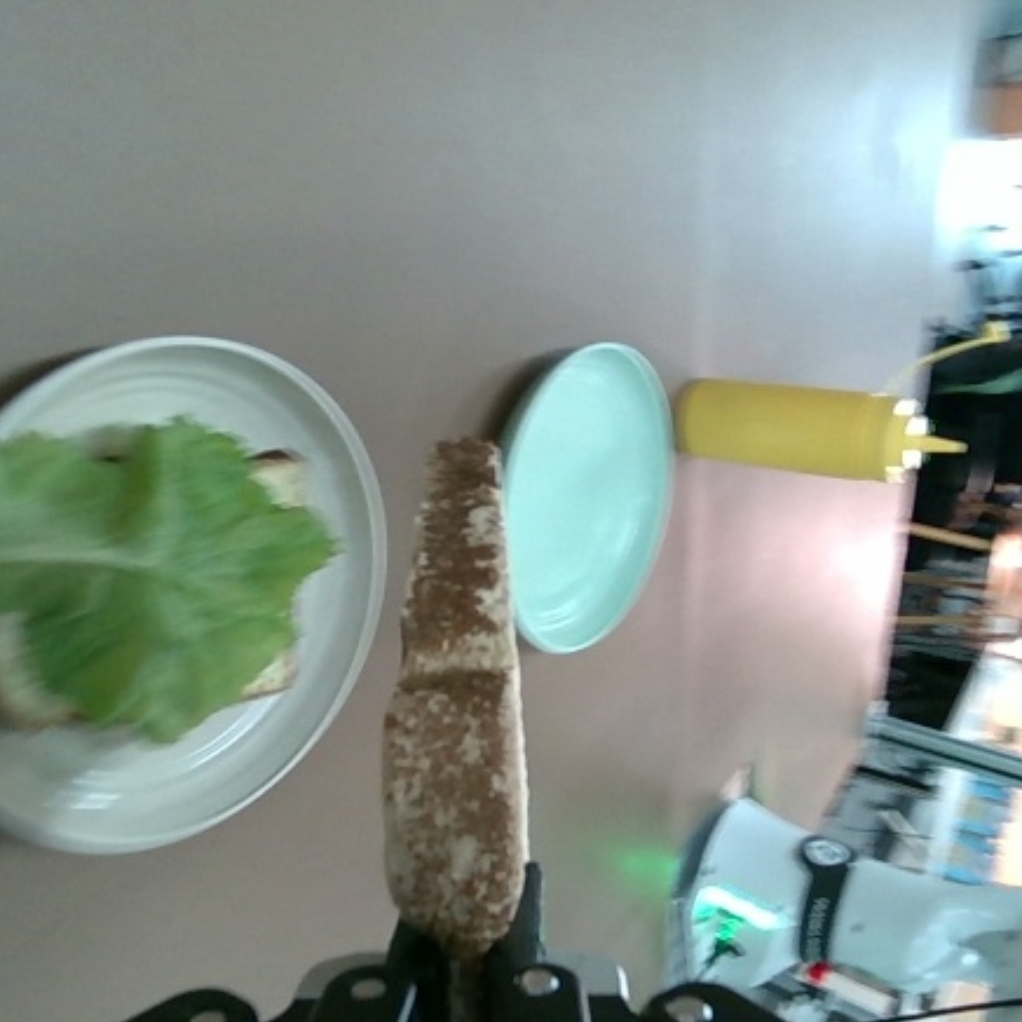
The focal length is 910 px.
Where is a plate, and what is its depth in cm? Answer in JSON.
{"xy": [587, 439], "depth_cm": 61.5}
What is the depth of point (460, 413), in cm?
50.8
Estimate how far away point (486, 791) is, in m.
0.13
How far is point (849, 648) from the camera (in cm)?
138.2
